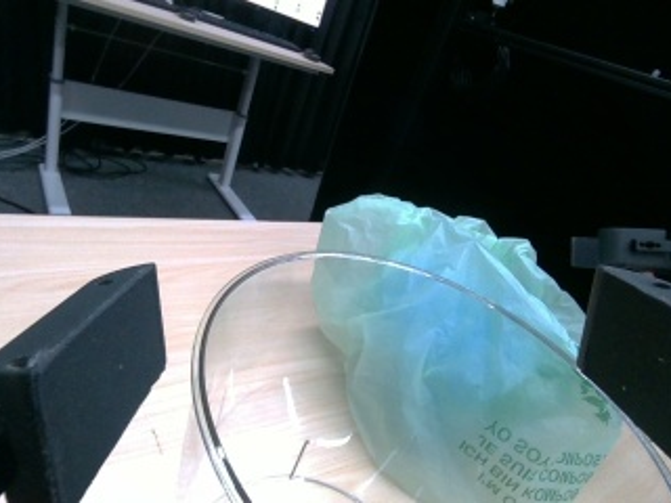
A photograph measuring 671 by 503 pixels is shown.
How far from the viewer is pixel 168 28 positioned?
148.8 cm

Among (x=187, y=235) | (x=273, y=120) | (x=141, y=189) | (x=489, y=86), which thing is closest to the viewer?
(x=187, y=235)

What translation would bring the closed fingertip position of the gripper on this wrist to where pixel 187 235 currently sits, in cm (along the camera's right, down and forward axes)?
(-16.8, -2.4, 37.6)

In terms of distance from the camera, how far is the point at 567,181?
1.37 meters

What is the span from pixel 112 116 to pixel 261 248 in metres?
1.60

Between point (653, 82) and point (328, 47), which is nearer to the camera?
point (653, 82)

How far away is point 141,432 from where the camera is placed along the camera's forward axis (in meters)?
0.28

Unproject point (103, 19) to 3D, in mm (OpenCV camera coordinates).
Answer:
(-948, -949, 1842)

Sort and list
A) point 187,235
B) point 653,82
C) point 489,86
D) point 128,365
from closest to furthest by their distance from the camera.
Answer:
1. point 128,365
2. point 187,235
3. point 653,82
4. point 489,86

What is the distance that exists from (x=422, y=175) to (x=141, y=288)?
1777 millimetres

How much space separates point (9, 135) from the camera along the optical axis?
76.53 inches

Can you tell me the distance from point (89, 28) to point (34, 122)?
486mm

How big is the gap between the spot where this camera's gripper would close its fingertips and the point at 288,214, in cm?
234.3

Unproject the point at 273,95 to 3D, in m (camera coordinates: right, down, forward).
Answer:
(-0.346, -0.876, 2.549)

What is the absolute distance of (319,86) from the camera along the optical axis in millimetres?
2638

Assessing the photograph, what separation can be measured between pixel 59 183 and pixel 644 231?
1927 mm

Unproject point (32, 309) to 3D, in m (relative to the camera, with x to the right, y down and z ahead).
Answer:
(-0.219, 0.042, 0.325)

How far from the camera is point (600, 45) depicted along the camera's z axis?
1286 mm

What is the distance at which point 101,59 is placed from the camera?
6.290ft

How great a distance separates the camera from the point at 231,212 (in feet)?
7.08

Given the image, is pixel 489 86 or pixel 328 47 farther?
pixel 328 47

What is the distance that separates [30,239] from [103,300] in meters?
0.39

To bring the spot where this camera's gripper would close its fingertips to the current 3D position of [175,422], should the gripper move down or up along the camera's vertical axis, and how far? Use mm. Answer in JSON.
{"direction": "down", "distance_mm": 102}

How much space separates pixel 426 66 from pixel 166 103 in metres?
1.07

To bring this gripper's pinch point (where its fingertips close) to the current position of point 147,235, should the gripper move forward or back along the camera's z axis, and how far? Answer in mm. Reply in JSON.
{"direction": "forward", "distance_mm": 349}

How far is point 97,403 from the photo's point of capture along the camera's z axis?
68 millimetres

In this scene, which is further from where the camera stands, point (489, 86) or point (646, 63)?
point (489, 86)
